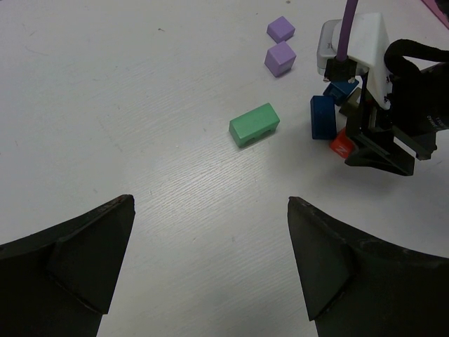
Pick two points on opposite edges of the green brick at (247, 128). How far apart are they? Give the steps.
True span ≈ 6.4 cm
Edges: (232, 136), (276, 114)
Span in the image = √((276 − 232)² + (136 − 114)²) = 49 px
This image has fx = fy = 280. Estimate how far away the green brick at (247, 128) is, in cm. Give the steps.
Depth = focal length × true span ÷ span in the image = 280 × 6.4 ÷ 49 = 36.6 cm
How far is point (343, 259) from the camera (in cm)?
8.3
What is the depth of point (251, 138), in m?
0.361
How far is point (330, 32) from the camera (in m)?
0.223
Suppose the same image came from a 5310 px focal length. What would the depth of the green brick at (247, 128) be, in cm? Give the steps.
Depth = focal length × true span ÷ span in the image = 5310 × 6.4 ÷ 49 = 693.6 cm
